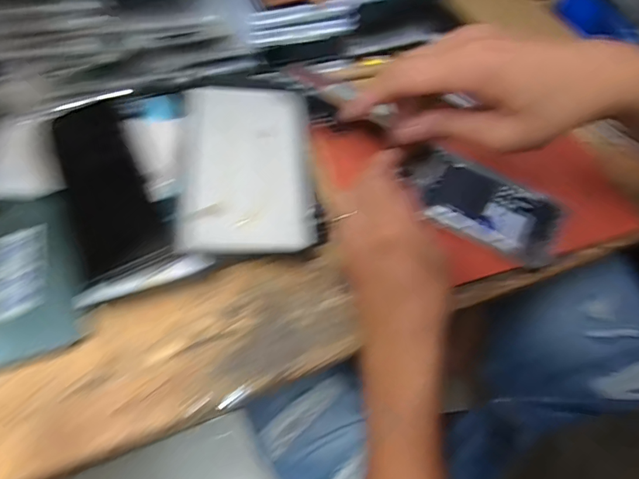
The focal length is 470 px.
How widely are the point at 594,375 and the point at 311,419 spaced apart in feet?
0.953

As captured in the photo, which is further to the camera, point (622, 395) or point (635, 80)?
point (622, 395)

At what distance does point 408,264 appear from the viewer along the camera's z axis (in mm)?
319

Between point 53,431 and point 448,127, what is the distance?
33.1 centimetres

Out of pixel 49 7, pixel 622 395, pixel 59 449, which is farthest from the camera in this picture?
pixel 622 395

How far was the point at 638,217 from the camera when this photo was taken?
0.431m

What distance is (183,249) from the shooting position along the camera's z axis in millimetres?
344

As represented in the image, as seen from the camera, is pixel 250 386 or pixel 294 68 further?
pixel 294 68

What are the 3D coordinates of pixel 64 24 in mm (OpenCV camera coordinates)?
(-195, -164, 356)

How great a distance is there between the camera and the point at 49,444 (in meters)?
0.309

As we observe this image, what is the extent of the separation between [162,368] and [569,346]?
399mm

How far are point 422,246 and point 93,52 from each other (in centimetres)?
30.4

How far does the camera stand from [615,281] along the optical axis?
48.3cm

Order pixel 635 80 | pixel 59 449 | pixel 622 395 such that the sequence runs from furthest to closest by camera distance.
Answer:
pixel 622 395
pixel 59 449
pixel 635 80

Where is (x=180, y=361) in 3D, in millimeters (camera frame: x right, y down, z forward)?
(-104, 91, 347)

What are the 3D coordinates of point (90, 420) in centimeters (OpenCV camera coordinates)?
(-15.8, 12.5, 32.1)

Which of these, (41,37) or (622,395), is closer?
(41,37)

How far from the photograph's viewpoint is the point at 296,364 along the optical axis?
353 mm

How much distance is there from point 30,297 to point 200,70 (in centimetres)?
23.4

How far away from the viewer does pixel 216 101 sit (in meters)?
0.403

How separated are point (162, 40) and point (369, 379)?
12.79 inches

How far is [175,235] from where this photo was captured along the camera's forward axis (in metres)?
0.349

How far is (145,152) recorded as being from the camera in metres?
0.391
